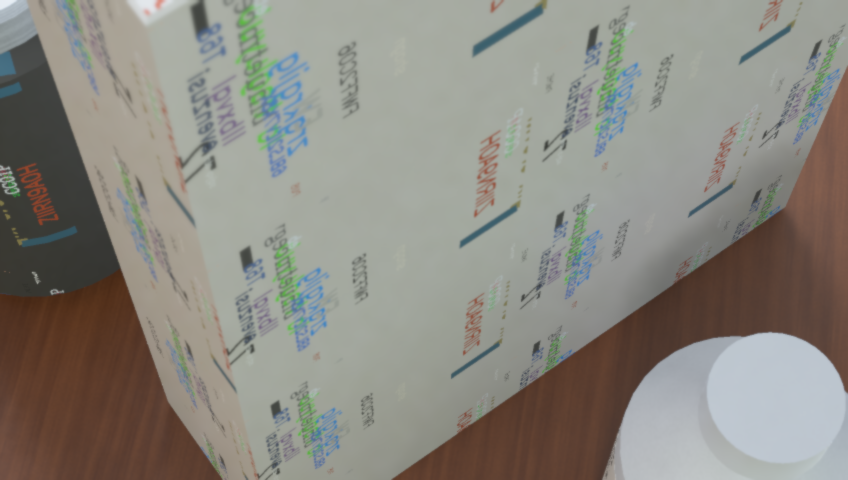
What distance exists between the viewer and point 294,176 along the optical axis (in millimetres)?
305

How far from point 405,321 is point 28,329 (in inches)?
6.39

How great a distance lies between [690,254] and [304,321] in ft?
0.59

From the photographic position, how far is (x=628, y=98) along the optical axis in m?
0.38

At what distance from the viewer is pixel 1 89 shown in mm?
412

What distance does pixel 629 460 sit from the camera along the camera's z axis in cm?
40.9

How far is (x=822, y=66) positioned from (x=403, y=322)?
5.22 inches

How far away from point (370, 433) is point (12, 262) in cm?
11.9

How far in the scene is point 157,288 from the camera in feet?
1.26

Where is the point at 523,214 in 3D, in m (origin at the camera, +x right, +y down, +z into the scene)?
(0.022, -0.006, 0.394)

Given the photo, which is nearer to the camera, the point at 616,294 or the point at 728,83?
the point at 728,83

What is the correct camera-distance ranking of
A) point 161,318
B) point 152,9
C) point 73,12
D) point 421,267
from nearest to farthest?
point 152,9 < point 73,12 < point 421,267 < point 161,318

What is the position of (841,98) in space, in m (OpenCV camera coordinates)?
(0.132, -0.045, 0.553)

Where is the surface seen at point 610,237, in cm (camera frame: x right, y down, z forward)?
(4.8, -0.1, 44.8)

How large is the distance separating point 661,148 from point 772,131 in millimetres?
59

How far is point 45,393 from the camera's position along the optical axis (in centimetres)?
50.8

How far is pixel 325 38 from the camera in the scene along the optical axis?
273mm

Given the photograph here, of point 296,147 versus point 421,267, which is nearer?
point 296,147

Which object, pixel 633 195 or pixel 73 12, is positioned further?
pixel 633 195

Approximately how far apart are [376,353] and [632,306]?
132 mm

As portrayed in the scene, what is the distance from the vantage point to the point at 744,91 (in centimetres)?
42.4

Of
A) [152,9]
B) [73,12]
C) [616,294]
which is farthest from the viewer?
[616,294]

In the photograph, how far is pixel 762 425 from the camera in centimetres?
37.6
